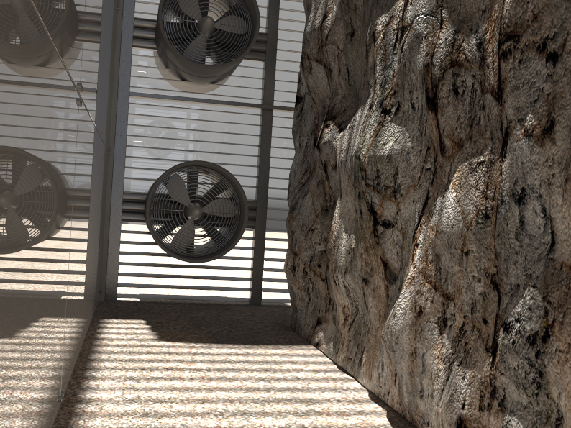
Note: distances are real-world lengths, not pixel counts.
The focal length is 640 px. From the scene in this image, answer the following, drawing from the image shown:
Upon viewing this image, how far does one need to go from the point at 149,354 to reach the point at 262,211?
15.6ft

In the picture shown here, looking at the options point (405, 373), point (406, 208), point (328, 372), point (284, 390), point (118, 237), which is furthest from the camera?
point (118, 237)

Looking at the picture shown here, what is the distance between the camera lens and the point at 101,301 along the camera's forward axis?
10.8 m

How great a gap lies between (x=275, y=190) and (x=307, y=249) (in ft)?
10.9

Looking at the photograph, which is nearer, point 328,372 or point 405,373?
point 405,373

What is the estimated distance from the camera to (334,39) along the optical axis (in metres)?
7.96

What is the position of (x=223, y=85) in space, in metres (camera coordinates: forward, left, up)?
(11.35, 1.11, 2.29)

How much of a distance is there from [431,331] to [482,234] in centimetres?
98

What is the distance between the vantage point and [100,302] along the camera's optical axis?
10694 millimetres

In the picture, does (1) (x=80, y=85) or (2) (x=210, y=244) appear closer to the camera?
(1) (x=80, y=85)

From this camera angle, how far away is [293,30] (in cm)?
1153

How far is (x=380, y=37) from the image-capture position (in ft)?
21.4

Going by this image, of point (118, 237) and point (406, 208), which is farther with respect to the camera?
point (118, 237)

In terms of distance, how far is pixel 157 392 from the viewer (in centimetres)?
582

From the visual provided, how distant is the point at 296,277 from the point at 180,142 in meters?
3.88

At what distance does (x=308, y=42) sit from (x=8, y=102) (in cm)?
698

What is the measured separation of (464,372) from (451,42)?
2.54 m

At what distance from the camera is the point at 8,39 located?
220cm

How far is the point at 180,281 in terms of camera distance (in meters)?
11.4

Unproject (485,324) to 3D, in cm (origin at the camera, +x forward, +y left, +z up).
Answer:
(456, -141, -78)

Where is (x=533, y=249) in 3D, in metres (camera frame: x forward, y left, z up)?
(4.02, -1.54, -0.22)

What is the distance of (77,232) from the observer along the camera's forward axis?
18.0ft

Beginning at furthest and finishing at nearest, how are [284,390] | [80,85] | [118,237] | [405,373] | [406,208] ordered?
[118,237], [284,390], [406,208], [405,373], [80,85]
